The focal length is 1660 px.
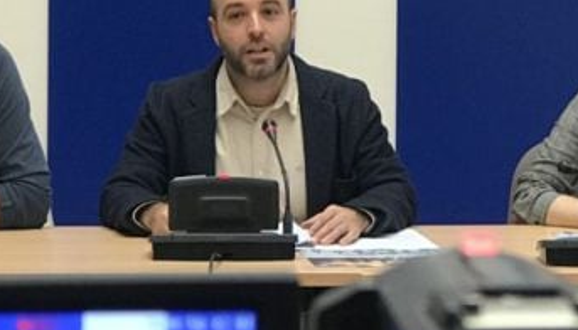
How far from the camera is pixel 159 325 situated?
0.97 metres

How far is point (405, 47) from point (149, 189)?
1387mm

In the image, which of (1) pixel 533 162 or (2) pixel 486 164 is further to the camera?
(2) pixel 486 164

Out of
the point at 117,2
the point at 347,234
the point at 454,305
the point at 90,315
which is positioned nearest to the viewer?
the point at 454,305

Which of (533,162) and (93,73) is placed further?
(93,73)

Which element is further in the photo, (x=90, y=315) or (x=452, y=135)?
(x=452, y=135)

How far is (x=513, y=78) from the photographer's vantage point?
5.19 m

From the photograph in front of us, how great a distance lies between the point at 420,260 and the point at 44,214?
329 cm

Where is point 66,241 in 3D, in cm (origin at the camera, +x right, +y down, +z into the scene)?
(-50, 17, 375)

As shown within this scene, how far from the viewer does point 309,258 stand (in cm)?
344

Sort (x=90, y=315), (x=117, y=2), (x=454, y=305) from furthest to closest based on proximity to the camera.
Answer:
(x=117, y=2)
(x=90, y=315)
(x=454, y=305)

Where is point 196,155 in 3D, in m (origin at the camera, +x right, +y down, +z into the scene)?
(-0.23, -0.02, 4.10)

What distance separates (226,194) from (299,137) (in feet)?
2.15

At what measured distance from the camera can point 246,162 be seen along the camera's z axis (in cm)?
415

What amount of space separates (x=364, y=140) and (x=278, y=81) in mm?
262

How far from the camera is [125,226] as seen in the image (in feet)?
12.8

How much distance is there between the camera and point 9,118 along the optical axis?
13.3ft

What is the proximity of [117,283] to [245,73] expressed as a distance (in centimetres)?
316

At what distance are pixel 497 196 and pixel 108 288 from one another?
4.34 m

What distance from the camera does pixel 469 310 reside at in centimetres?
65

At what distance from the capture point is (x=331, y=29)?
16.9 ft

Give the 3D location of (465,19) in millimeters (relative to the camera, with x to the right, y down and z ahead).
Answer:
(555, -457, 5172)

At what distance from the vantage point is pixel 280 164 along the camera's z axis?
3848mm
